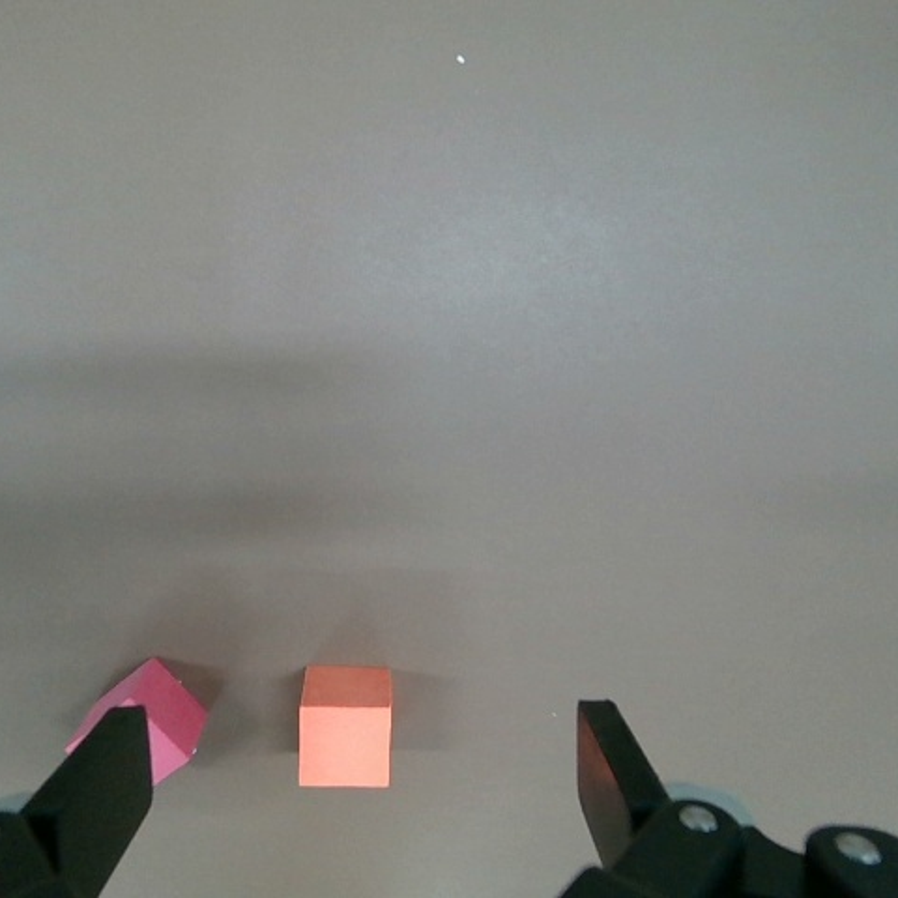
To fit around the orange cube seen at (347, 700), the fingers should spread 6.0 cm.
